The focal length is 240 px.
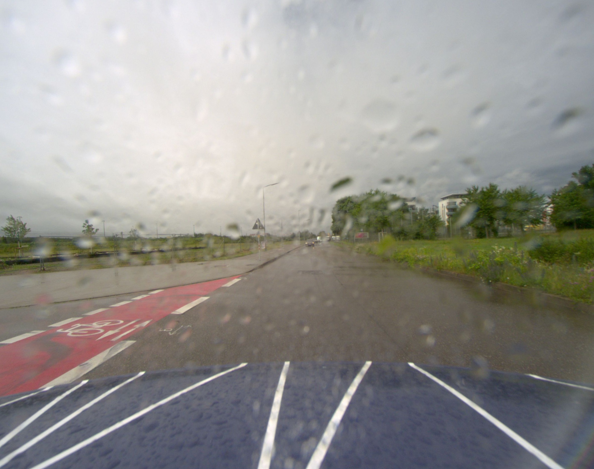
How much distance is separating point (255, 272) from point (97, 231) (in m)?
40.7

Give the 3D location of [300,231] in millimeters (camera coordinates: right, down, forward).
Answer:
(763, -752, 60389)

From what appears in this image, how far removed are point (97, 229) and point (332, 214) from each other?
5691cm

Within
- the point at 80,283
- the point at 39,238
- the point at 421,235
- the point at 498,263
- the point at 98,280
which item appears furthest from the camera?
the point at 421,235

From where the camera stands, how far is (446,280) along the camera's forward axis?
9324 mm

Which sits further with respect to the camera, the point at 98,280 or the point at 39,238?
the point at 39,238

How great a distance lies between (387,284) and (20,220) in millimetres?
48835

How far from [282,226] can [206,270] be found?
36.0 metres

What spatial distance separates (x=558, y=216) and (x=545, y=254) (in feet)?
172

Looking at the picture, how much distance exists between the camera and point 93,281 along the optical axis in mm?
10203

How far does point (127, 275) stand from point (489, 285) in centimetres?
1474

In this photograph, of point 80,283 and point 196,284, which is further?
point 80,283

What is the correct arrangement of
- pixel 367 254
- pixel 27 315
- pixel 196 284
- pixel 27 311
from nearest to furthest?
1. pixel 27 315
2. pixel 27 311
3. pixel 196 284
4. pixel 367 254

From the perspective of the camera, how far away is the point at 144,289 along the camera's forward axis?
8154mm

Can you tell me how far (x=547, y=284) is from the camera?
6339 mm

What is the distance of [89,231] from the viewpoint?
37145mm

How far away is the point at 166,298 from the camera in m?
6.91

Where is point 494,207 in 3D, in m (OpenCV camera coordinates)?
(29.89, -4.01, 37.97)

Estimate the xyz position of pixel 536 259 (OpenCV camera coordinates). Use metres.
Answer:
(8.48, 0.90, 8.90)

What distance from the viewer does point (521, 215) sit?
160 feet

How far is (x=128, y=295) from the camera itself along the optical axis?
738 cm

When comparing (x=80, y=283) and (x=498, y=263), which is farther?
(x=80, y=283)

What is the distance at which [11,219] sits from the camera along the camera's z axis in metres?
32.1
